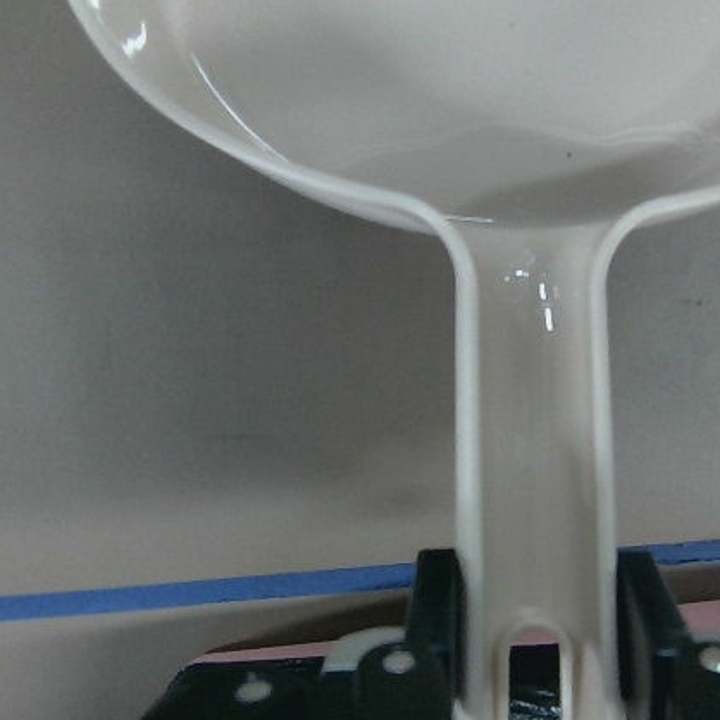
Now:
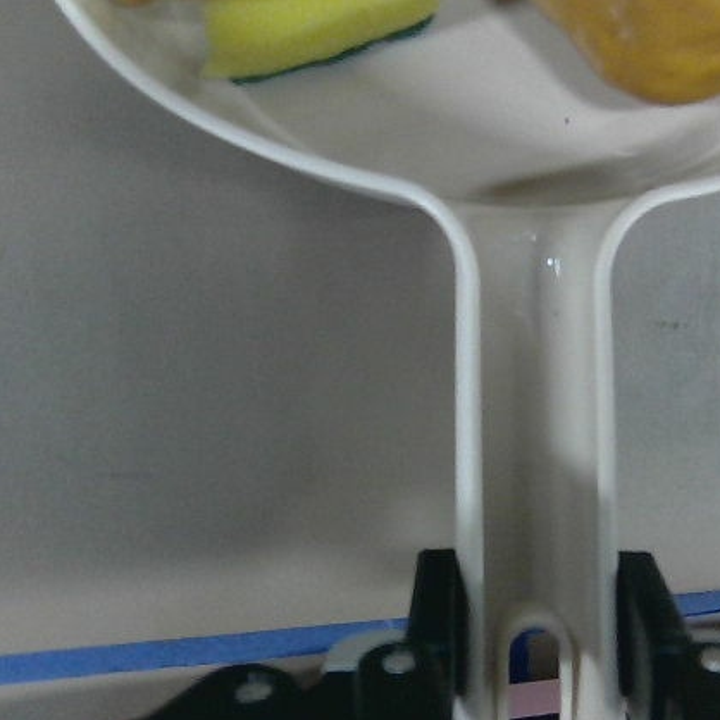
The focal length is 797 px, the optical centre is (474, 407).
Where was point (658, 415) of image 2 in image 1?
[684, 383]
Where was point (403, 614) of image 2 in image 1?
hidden
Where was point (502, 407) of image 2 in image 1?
moved
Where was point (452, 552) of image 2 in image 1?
on the gripper
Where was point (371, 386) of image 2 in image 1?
[433, 360]
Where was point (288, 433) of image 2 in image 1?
[364, 400]
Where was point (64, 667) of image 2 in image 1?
[184, 596]
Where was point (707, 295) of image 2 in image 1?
out of view
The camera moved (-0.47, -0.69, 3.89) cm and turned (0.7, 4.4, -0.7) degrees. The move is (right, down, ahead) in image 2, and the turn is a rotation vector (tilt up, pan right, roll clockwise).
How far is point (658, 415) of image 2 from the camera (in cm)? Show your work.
Match in image 1: (684, 383)
Lens distortion: small
Corrected for the turn = (684, 383) rotated by (-0.7, -4.4, 0.7) degrees = (620, 395)
Shift in x = 620 - 658 = -38 px
Pixels from centre = 620 - 474 = 146 px
Depth = (focal length · move right - pixels from centre · move ahead) / shift = (797 · (-0.47) - 146 · 3.89) / (-38) = (-374.59 - 567.94) / (-38) = -942.53 / (-38) = 24.8 cm
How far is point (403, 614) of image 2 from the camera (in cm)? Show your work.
Match in image 1: hidden, so can't triangulate
Depth ≈ 24.0 cm
